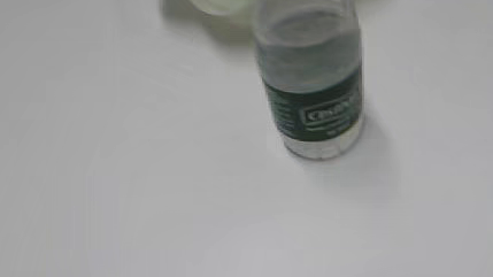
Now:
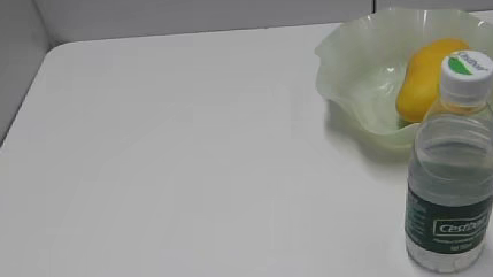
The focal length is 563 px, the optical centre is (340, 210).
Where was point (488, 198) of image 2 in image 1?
[355, 70]
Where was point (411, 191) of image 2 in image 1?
[266, 83]
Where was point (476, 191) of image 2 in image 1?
[338, 66]
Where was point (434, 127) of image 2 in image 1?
[272, 3]
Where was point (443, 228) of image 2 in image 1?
[312, 115]
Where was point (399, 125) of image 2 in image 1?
out of view
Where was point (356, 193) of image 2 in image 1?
[215, 88]
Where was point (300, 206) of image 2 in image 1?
[154, 119]
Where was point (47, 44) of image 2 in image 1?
out of view
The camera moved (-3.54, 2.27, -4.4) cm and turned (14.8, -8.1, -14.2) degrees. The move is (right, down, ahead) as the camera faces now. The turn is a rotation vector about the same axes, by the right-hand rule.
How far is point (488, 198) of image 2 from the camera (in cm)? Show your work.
In image 1: (355, 70)
Lens distortion: small
Without the rotation = (355, 70) rotated by (-14.8, 8.1, 14.2) degrees = (449, 234)
Parallax in x = 449 - 488 = -39 px
Pixels from centre = 449 - 340 = 109 px
Depth = (focal length * move right - pixels from centre * move ahead) / parallax = (563 * (-3.54) - 109 * (-4.4)) / (-39) = (-1993.02 - (-479.6)) / (-39) = -1513.42 / (-39) = 38.8 cm
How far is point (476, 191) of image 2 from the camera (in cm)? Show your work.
In image 1: (338, 66)
Lens distortion: small
Without the rotation = (338, 66) rotated by (-14.8, 8.1, 14.2) degrees = (434, 226)
Parallax in x = 434 - 476 = -42 px
Pixels from centre = 434 - 340 = 94 px
Depth = (focal length * move right - pixels from centre * move ahead) / parallax = (563 * (-3.54) - 94 * (-4.4)) / (-42) = (-1993.02 - (-413.6)) / (-42) = -1579.42 / (-42) = 37.6 cm
